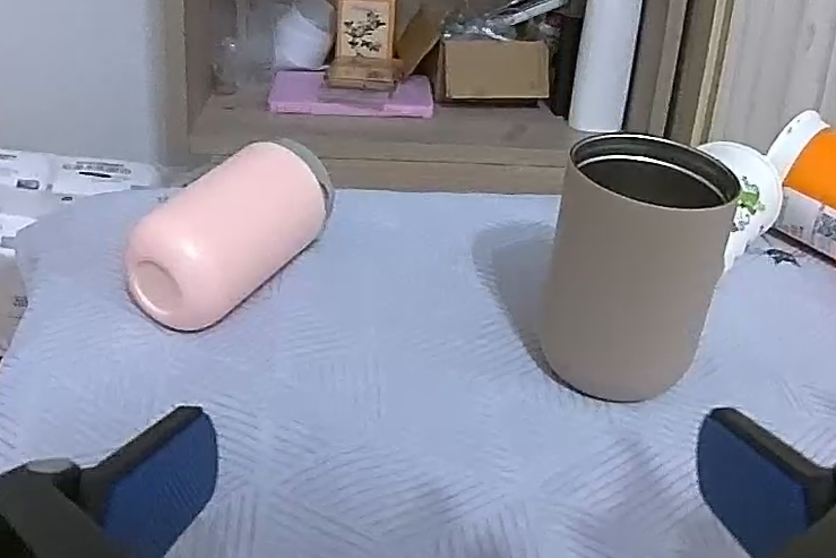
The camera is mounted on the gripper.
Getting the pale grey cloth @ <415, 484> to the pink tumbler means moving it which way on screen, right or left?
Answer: Left
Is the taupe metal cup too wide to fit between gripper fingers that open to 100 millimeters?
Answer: Nope
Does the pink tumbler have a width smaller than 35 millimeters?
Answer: Nope
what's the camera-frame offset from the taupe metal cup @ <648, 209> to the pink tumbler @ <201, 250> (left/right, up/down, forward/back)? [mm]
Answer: Left 189 millimeters, then down 18 millimeters, then forward 47 millimeters
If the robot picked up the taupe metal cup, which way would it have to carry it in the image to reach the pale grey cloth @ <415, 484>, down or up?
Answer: Down
